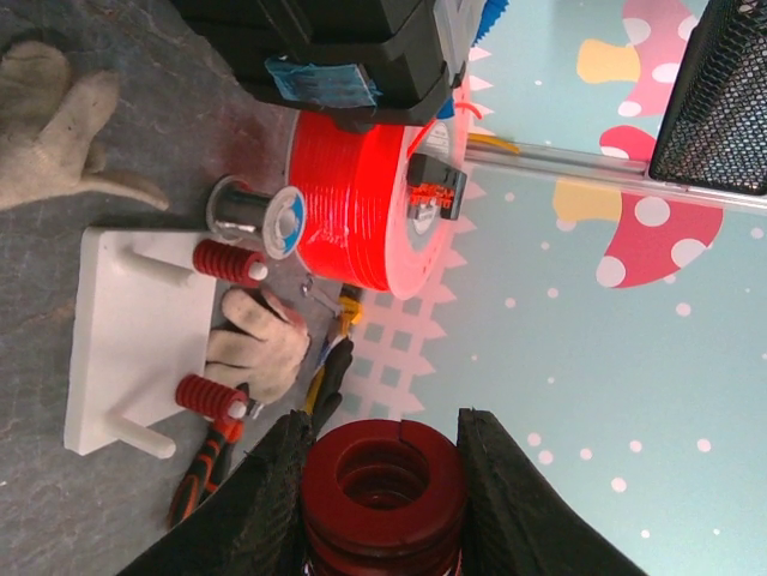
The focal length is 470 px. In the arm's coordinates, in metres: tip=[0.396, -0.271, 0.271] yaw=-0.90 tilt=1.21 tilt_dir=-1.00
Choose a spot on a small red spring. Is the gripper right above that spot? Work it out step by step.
Small red spring: pixel (235, 264)
Where the gripper would land: (394, 457)
Error right in the image ≈ 0.198 m, ignoring height (the point only appears left of the landing spot because of the viewpoint)
Error up in the image ≈ -0.088 m, ignoring height (the point only appears above the landing spot because of the viewpoint)
Image right, in the arm's axes = (cos(yaw), sin(yaw)) = (cos(-0.90), sin(-0.90)) = (0.622, -0.783)
Image up, in the arm's axes = (-sin(yaw), cos(yaw)) = (0.783, 0.622)
Move = error right × image right + error up × image up = 0.198 × (0.622, -0.783) + (-0.088) × (0.783, 0.622) = (0.054, -0.210) m
Target = tip + move = (0.396, -0.271) + (0.054, -0.210) = (0.450, -0.481) m
Distance to move = √(0.054² + (-0.210)²) = 0.217 m
Lined up (within 0.02 m)? 0.217 ≥ 0.02, so no
